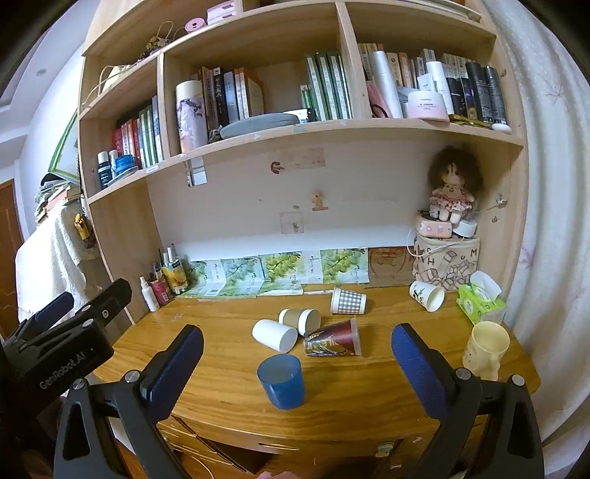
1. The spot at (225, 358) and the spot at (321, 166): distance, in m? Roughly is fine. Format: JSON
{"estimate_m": 0.59}
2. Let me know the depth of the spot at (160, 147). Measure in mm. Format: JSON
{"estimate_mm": 493}
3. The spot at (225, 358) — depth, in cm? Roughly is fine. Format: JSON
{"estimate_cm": 49}
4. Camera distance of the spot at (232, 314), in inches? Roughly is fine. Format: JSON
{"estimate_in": 26}
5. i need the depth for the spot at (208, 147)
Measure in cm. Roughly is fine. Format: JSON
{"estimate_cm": 36}
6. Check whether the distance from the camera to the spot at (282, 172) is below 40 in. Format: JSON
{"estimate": true}
